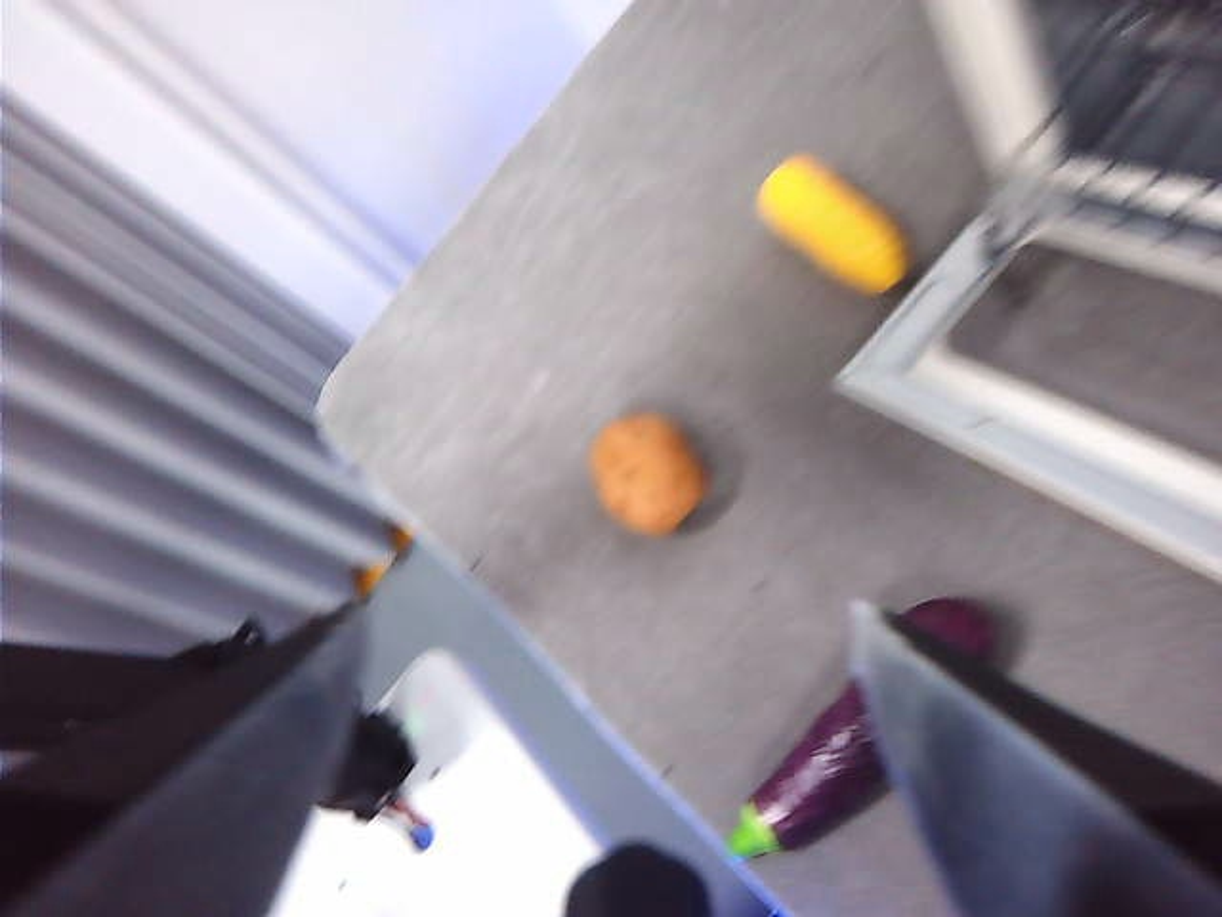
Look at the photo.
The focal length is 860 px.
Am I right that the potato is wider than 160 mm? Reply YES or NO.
NO
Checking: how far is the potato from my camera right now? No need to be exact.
513 mm
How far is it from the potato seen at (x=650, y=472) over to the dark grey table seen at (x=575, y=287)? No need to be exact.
249 mm
